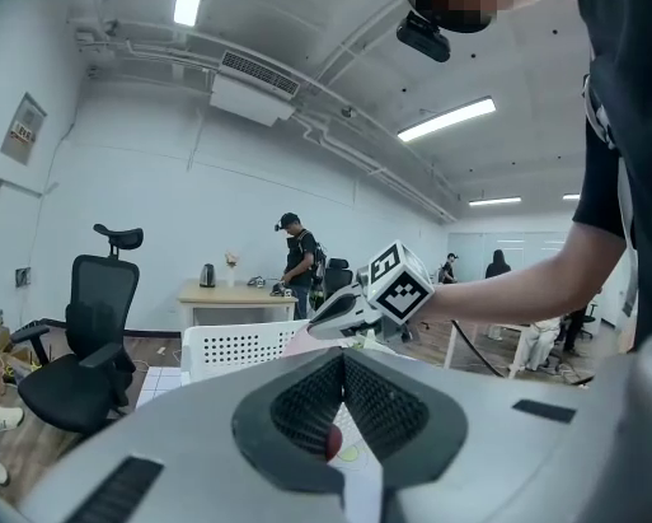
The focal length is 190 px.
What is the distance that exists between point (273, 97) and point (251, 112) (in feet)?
1.332

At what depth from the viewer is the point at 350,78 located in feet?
6.479

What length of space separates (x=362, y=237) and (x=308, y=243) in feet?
5.714

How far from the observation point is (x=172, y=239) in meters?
1.910

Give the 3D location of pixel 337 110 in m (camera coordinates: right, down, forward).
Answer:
(0.134, -2.165, 2.297)

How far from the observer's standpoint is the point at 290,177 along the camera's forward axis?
265.2cm

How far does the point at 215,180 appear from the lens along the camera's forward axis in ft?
6.910

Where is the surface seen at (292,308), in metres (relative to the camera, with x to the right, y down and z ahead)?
(-0.312, 0.443, 1.781)

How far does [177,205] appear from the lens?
1.899m

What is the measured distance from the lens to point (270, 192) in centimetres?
251.1

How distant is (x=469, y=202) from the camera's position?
12.452ft

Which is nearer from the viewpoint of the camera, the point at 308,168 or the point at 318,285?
the point at 318,285

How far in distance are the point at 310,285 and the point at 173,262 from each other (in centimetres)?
163.4

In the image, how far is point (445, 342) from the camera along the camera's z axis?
263.2 centimetres

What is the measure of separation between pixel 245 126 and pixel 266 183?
34.23 inches

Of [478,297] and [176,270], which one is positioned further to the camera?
[176,270]

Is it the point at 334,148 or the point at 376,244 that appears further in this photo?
the point at 376,244

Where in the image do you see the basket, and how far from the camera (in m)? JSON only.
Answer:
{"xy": [240, 342], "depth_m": 0.404}
